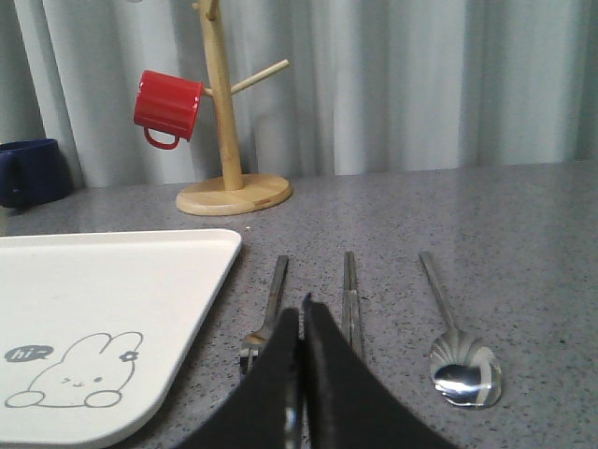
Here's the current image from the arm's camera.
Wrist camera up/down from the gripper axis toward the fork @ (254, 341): down
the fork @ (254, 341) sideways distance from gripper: left: 29 millimeters
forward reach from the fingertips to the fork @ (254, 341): 134 millimeters
